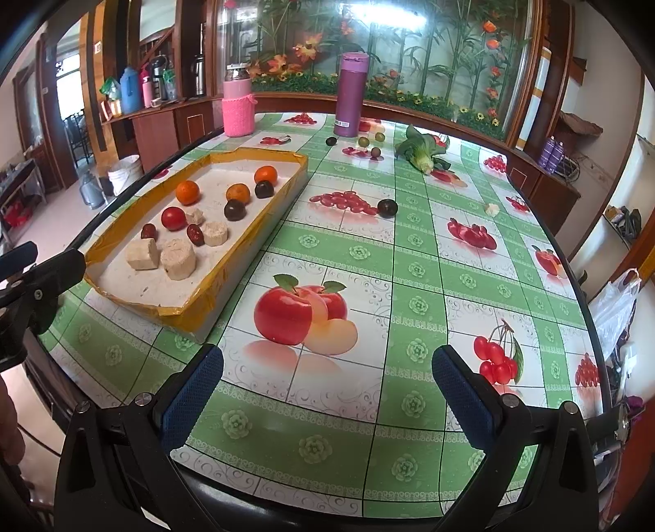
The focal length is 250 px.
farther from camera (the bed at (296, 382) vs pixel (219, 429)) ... Not in view
line length the loose dark plum at (386, 207) to pixel (275, 133) ... 39.2 cm
pixel of the leafy green vegetable ... (423, 152)
depth to pixel (484, 325) ... 21.9 cm
